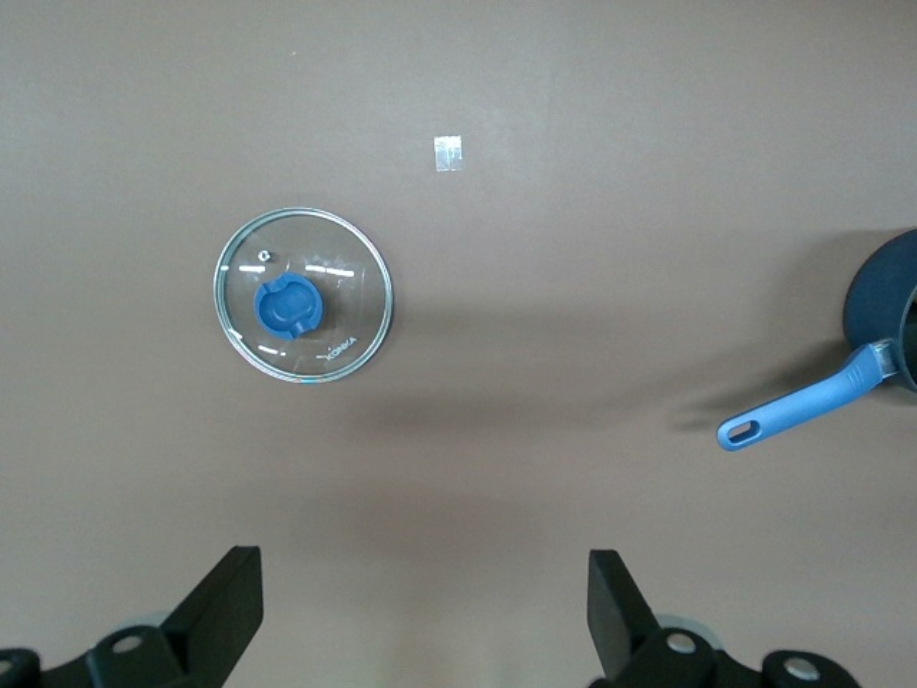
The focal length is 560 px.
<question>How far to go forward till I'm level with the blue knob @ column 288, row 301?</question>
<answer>34 cm.</answer>
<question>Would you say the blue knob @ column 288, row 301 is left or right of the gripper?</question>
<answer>Left.</answer>
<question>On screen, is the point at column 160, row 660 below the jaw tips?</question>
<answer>Yes.</answer>
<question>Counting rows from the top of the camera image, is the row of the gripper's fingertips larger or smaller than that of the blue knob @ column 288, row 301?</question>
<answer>Larger.</answer>
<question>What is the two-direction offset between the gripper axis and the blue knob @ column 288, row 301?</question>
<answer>Left by 15 cm, up by 8 cm.</answer>
